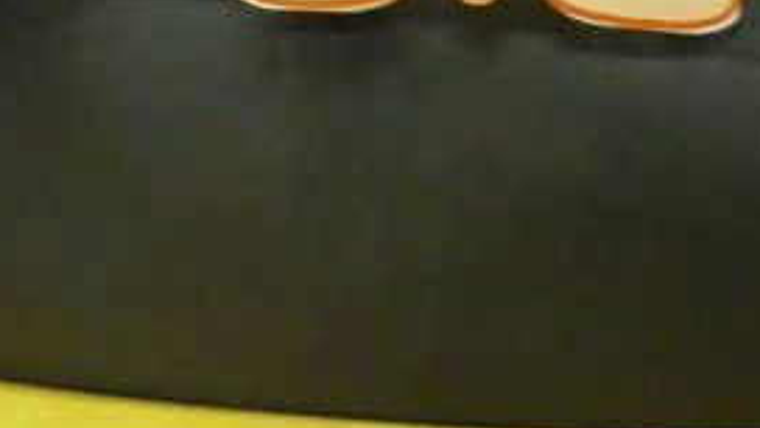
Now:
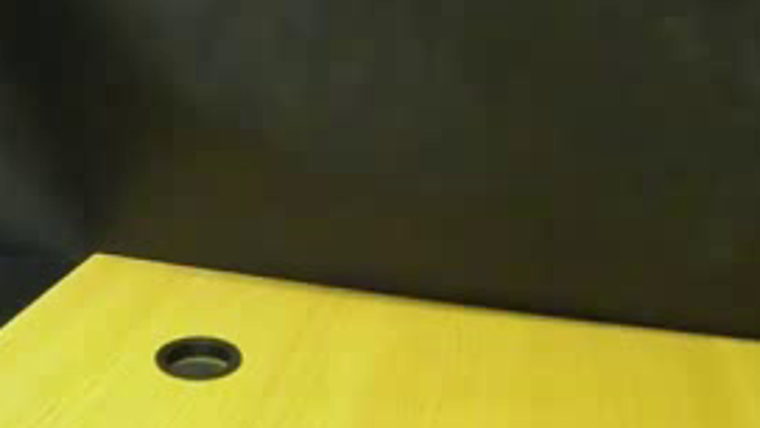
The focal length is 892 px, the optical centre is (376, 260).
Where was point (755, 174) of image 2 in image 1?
[370, 258]
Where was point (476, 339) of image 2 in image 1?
[104, 425]
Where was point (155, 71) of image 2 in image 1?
out of view
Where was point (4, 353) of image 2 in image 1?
out of view
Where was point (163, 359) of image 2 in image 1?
out of view
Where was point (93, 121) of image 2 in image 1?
out of view
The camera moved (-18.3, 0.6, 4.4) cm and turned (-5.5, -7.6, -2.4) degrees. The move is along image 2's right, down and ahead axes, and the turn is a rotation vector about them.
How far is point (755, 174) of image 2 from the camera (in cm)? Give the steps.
In image 1: (370, 258)
Lens distortion: too large to triangulate
Estimated depth ≈ 58.0 cm
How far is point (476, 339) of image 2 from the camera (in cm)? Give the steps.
In image 1: (104, 425)
Lens distortion: too large to triangulate
Estimated depth ≈ 59.6 cm
